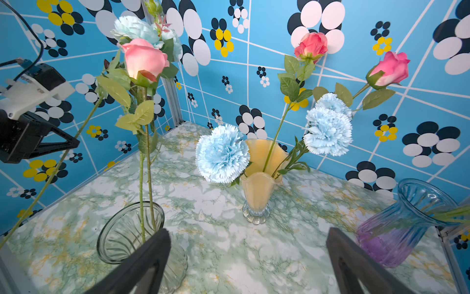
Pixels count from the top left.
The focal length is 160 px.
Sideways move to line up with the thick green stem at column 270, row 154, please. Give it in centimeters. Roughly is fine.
7 centimeters to the right.

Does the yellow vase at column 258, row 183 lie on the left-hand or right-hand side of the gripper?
Right.

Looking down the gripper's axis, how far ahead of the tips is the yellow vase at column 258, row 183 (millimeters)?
236 millimeters.

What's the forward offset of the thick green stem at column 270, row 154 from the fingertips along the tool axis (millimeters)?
328 millimeters.

